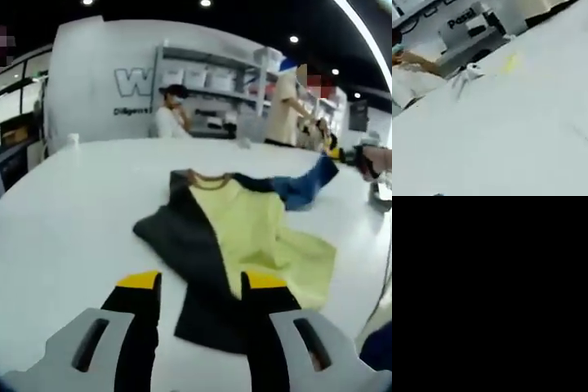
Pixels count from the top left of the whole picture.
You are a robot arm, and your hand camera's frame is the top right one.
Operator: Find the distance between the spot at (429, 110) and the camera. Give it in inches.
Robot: 29.4
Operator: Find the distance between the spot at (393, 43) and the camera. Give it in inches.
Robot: 52.6
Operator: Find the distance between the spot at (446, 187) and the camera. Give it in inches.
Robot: 13.4
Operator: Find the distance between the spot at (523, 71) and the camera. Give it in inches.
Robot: 23.6
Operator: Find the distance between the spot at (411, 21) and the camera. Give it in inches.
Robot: 89.4
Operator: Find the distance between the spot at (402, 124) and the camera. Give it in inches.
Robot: 31.1
